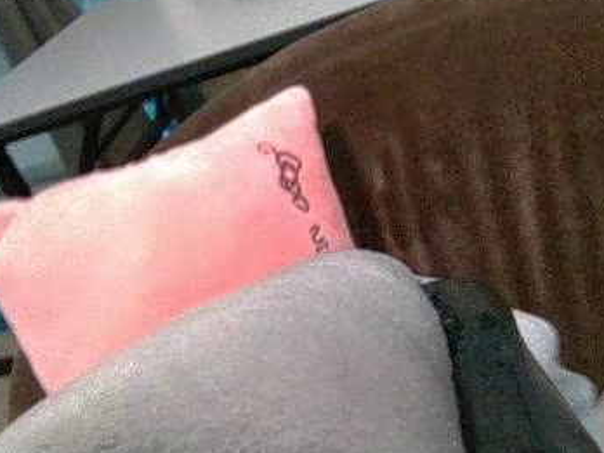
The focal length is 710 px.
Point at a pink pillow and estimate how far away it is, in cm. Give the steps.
Pixel: (87, 264)
Endpoints: (0, 306), (330, 180)
Size in the image = √((330 − 0)² + (306 − 180)²) = 353 px
True size ≈ 25.3 cm
Depth = focal length × true size ÷ size in the image = 710 × 25.3 ÷ 353 = 50.9 cm
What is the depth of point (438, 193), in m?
0.591
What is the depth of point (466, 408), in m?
0.066
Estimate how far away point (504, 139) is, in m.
0.564
